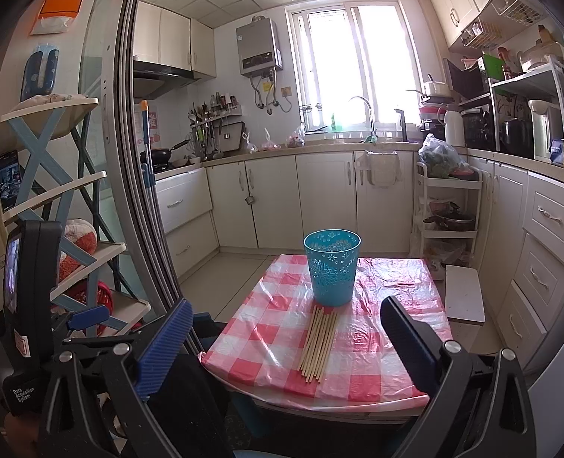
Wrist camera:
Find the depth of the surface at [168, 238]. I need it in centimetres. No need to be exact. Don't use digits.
One hundred thirty-six centimetres
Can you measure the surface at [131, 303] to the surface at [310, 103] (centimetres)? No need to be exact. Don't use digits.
One hundred ninety-seven centimetres
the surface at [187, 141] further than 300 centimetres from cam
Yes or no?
No
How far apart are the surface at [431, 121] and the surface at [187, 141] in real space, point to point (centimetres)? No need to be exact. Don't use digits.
One hundred eighty-five centimetres
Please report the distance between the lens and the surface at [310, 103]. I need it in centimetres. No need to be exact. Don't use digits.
One hundred eighty-one centimetres
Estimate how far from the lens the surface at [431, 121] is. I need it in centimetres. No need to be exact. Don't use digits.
One hundred twenty-nine centimetres
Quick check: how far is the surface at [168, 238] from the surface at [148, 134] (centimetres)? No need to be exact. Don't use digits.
Eighty-seven centimetres
